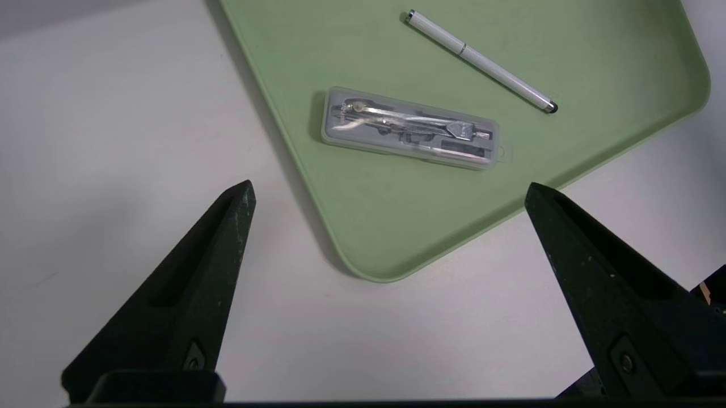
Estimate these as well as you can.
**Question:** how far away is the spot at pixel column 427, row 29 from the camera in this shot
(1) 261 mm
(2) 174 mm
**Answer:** 1

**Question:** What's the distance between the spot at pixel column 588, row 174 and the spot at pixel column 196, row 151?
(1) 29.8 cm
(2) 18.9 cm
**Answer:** 1

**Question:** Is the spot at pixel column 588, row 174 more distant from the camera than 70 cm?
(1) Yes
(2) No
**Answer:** 2

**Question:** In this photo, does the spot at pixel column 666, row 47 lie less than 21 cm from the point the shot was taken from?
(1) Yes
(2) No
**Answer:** 2

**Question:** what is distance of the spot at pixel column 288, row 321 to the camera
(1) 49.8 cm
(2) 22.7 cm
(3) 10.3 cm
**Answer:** 2

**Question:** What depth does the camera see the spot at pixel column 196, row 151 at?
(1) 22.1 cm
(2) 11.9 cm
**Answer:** 1

